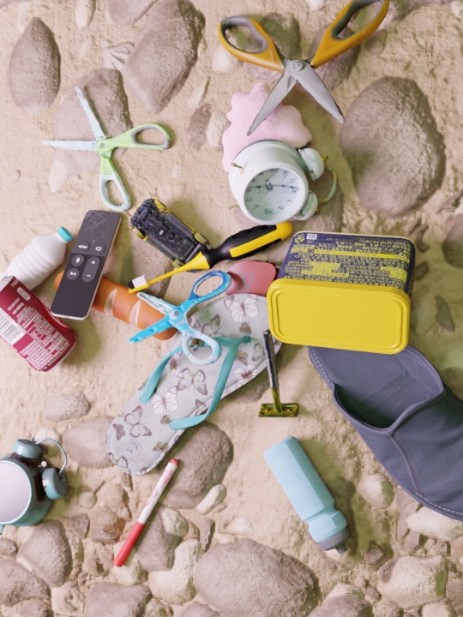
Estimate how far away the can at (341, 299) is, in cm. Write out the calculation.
Edges: (267, 293), (410, 292)
True size across the view ≈ 14.4 cm
Size in pixels = √((410 - 267)² + (293 - 292)²) = 143 px
Focal length ≈ 790 px
Distance from the camera = focal length · true size / size in pixels = 790 · 14.4 / 143 = 79.6 cm
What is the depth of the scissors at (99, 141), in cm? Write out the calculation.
Edges: (75, 88), (169, 147)
True size across the view ≈ 13.5 cm
Size in pixels = √((169 - 75)² + (147 - 88)²) = 111 px
Distance from the camera = focal length · true size / size in pixels = 790 · 13.5 / 111 = 96.1 cm
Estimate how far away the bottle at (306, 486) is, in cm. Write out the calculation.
Edges: (279, 441), (343, 550)
True size across the view ≈ 13.3 cm
Size in pixels = √((343 - 279)² + (550 - 441)²) = 126 px
Distance from the camera = focal length · true size / size in pixels = 790 · 13.3 / 126 = 83.4 cm
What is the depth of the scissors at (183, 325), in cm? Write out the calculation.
Edges: (128, 341), (217, 341)
True size across the view ≈ 9.7 cm
Size in pixels = 217 - 128 = 89 px
Distance from the camera = focal length · true size / size in pixels = 790 · 9.7 / 89 = 86.1 cm
